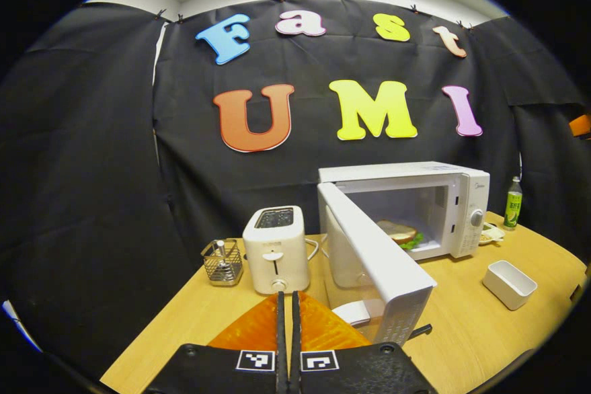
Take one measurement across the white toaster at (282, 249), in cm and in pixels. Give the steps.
Real size: about 10.8 cm
Edge pixels: (246, 253), (305, 247)
Size in pixels = sqrt((305 - 246)^2 + (253 - 247)^2) = 59 px
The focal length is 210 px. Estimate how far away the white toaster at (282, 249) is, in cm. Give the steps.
Depth = focal length * real size / size in pixels = 210 * 10.8 / 59 = 38.4 cm
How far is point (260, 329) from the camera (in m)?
0.090
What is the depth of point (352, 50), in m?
0.652
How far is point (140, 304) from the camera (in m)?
0.532
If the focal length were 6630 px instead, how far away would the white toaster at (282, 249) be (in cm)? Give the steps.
Depth = focal length * real size / size in pixels = 6630 * 10.8 / 59 = 1213.6 cm
